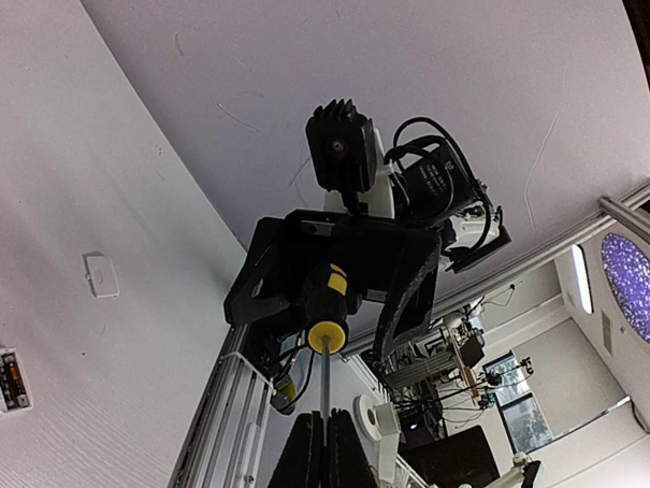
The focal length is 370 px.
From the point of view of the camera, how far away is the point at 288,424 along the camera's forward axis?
1.721 feet

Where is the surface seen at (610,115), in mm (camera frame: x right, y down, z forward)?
(619, -275, 591)

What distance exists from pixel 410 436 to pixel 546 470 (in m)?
2.750

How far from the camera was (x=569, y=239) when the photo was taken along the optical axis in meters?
0.706

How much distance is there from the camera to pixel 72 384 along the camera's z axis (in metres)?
0.266

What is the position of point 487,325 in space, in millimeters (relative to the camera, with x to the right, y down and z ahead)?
(2654, 1331, 5507)

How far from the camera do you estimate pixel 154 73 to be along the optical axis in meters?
0.603

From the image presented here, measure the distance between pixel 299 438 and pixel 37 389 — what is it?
0.970 feet

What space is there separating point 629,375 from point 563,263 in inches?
78.02

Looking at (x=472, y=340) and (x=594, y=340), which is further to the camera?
(x=594, y=340)

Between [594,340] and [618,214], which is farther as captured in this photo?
[594,340]

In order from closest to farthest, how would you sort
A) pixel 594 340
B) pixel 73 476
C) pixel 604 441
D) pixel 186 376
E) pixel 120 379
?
1. pixel 73 476
2. pixel 120 379
3. pixel 186 376
4. pixel 604 441
5. pixel 594 340

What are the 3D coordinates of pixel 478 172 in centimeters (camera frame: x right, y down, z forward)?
(30.3, -14.0, 67.1)

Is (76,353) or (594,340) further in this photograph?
(594,340)

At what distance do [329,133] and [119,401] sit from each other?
0.321 meters

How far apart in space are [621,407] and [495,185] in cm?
517.2

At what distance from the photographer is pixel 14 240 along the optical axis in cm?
26.8

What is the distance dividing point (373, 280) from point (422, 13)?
0.543m

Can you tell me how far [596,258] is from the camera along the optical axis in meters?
3.567

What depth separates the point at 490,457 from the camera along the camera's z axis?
1389mm

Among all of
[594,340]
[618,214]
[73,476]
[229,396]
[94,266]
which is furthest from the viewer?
[594,340]

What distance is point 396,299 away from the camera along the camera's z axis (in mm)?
186

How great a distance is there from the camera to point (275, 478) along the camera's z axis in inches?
2.46
